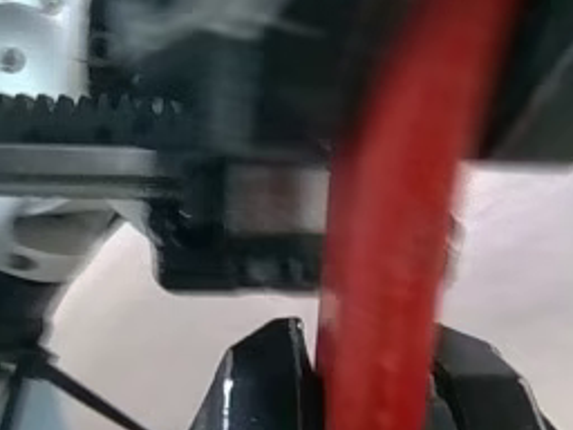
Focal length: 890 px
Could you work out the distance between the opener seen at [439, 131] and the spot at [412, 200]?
About 0.5 centimetres, straight-line.
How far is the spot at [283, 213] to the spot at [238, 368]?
My estimate is 4.2 centimetres.
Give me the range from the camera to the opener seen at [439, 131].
About 6.1 centimetres.
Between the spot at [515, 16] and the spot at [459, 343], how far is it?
Roughly 3.3 centimetres in a straight line.
